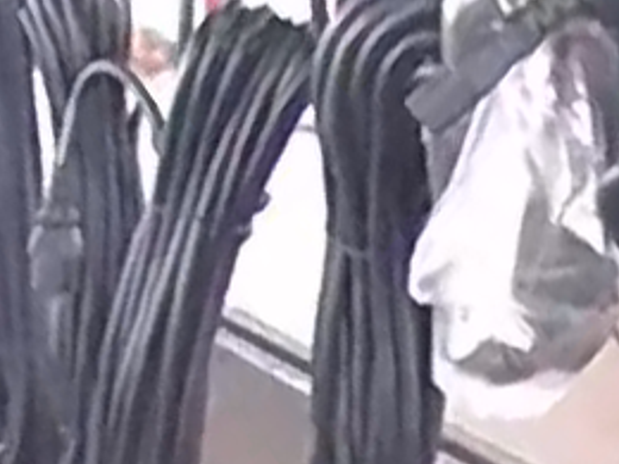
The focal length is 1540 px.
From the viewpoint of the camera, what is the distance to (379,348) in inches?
24.36

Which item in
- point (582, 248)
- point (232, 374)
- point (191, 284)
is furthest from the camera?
point (232, 374)

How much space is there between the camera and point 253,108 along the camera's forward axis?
2.197 feet

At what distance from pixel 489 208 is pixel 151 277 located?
23.8 centimetres

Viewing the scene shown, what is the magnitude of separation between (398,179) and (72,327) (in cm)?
29.8

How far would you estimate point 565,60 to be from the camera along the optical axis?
47.9cm

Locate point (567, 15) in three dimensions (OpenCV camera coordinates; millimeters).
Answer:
(77, -65, 471)

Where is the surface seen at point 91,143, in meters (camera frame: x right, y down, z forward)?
(-0.108, -0.044, 0.757)

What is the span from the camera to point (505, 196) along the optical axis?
49.9 centimetres

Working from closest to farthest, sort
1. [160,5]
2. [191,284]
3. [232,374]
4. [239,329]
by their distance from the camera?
[191,284] → [160,5] → [232,374] → [239,329]

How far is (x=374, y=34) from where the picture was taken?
55.4 cm

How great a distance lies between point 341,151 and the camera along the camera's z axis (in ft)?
1.93

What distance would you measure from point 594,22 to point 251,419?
4.608 feet

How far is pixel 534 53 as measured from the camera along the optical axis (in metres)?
0.49

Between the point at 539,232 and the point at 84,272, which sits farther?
the point at 84,272

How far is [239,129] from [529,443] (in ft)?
2.82

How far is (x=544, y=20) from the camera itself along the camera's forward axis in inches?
18.52

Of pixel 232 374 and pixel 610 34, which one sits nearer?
pixel 610 34

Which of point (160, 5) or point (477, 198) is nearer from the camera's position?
point (477, 198)

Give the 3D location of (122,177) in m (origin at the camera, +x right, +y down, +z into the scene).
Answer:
(-0.095, -0.028, 0.783)

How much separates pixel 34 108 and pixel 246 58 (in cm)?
23.8

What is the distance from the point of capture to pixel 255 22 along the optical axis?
65.7 cm

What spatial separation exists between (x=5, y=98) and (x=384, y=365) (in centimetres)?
34.1
